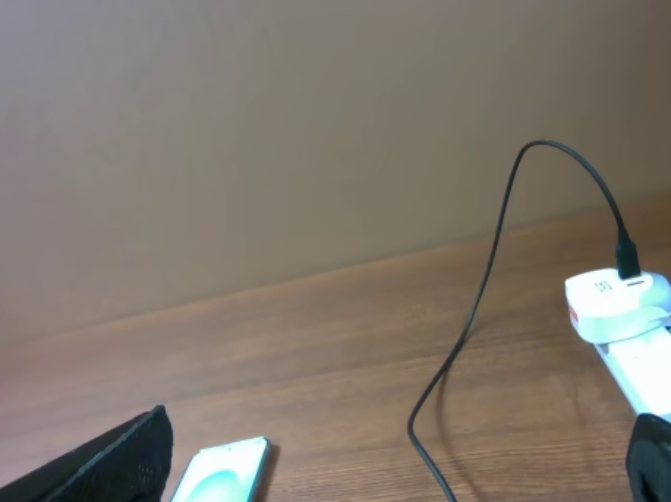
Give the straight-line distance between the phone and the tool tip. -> It measures 310 mm.
